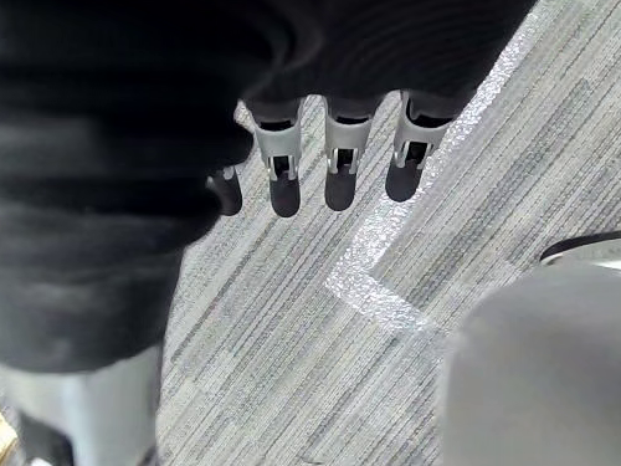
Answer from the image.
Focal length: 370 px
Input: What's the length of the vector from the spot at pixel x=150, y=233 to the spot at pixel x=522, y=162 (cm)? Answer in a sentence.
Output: The distance of the spot at pixel x=150, y=233 from the spot at pixel x=522, y=162 is about 60.2 cm.
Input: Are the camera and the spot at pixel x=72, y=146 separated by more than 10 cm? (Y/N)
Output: N
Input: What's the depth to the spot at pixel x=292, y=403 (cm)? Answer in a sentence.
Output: The spot at pixel x=292, y=403 lies at roughly 56.0 cm from the camera.
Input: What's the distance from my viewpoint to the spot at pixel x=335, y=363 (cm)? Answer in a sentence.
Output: Looking through the camera, the spot at pixel x=335, y=363 is about 55.9 cm away.
